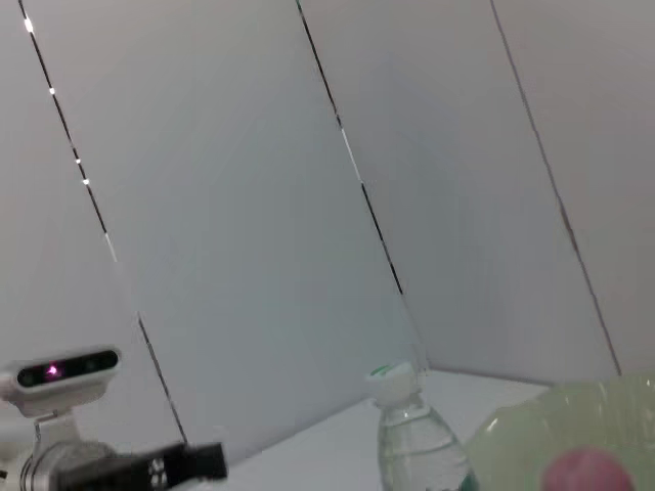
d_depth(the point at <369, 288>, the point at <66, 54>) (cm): 13.7
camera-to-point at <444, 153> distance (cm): 80.8
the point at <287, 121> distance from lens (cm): 99.7
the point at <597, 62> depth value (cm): 57.1
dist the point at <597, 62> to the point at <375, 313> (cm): 56.6
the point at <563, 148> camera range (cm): 63.7
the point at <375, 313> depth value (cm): 103.2
